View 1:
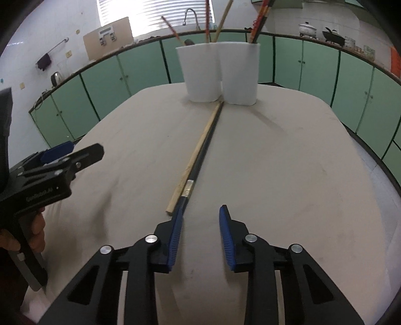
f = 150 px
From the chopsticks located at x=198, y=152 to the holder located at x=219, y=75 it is 170 mm.
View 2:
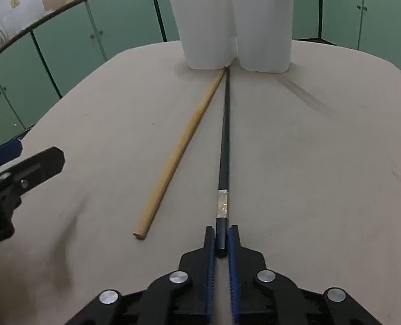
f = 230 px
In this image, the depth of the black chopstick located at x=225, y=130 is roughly 186 mm.
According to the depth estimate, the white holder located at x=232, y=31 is 244 mm from the camera.
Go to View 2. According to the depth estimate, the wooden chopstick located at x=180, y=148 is 180 mm from the camera.
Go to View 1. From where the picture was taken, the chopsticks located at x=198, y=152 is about 183 mm away.
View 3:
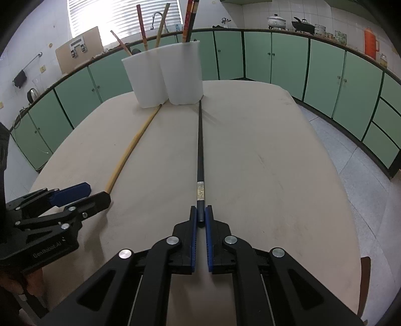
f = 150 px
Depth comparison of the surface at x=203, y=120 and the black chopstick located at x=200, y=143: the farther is the surface at x=203, y=120.
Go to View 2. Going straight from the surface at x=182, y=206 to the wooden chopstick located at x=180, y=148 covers 52 mm.
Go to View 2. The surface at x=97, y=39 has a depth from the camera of 1273 mm.
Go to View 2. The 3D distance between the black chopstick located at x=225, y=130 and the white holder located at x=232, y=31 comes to 148 mm.
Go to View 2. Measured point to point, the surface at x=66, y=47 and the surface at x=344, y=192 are 1719 mm apart.
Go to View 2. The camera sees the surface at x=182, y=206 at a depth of 144 mm.
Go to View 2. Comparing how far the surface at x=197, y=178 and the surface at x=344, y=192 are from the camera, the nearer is the surface at x=344, y=192.
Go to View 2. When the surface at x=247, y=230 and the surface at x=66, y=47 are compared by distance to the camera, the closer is the surface at x=247, y=230.
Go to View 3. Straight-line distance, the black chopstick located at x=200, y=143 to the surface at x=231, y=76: 2008 mm.
